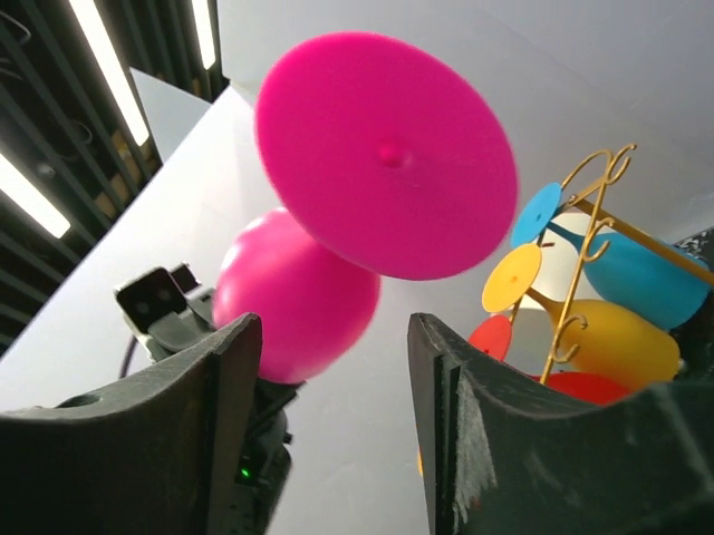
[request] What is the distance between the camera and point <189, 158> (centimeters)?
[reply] Maybe 93.7cm.
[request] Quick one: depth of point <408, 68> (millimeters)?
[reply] That's 118mm.
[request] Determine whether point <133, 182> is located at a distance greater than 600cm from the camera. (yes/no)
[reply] No
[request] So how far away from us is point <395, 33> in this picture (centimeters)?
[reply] That's 72.6cm.
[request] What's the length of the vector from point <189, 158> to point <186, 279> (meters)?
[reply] About 0.671m apart.
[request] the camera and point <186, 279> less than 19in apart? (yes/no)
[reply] Yes
